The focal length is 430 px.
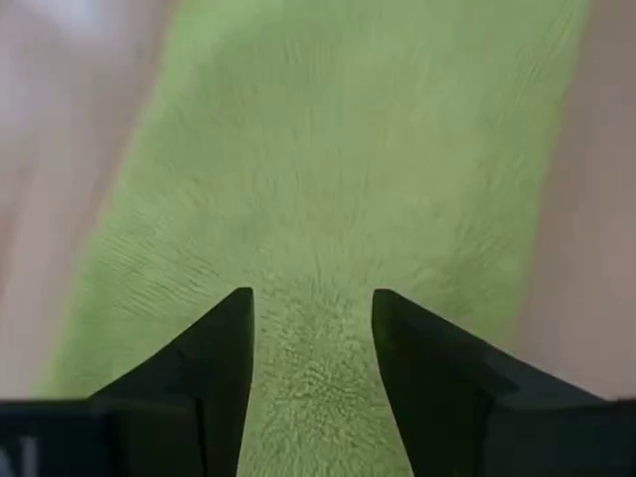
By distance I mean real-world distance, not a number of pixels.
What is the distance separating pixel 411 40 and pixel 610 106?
0.233 feet

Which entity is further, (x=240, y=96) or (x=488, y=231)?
(x=240, y=96)

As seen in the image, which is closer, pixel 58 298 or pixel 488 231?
pixel 488 231

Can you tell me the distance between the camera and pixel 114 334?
0.533 feet

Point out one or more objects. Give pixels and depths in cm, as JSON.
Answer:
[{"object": "green towel", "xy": [314, 199], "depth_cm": 16.0}]

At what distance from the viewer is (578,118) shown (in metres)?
0.15

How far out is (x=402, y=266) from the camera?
148mm

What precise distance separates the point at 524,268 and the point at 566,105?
0.06 metres

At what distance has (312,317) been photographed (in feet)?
0.49

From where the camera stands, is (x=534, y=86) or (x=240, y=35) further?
(x=240, y=35)

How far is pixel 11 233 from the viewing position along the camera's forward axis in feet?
0.61

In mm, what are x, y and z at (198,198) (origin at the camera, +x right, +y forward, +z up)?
(-48, 170, 16)

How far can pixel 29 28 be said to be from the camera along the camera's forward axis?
0.21 metres

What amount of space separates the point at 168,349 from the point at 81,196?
141 millimetres

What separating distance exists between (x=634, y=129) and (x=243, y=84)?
0.458ft

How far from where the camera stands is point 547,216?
0.14 meters

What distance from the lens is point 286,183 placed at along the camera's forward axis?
0.16 meters

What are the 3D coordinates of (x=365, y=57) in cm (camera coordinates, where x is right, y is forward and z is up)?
(1.8, 17.1, 7.1)
